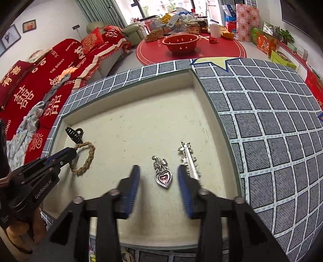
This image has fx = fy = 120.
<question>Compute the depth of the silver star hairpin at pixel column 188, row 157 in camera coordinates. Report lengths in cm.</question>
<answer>Looks like 13.2 cm.</answer>
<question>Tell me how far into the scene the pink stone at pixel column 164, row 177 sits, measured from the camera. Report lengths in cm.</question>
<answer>Depth: 12.7 cm.</answer>
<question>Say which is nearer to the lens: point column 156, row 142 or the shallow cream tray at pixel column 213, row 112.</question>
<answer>The shallow cream tray at pixel column 213, row 112 is closest.</answer>
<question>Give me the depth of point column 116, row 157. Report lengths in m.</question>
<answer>0.161 m, roughly.</answer>
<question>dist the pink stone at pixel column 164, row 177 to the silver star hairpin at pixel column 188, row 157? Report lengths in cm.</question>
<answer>About 3.4 cm, straight-line.</answer>
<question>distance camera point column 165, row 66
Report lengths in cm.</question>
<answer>Estimated at 25.0 cm.</answer>
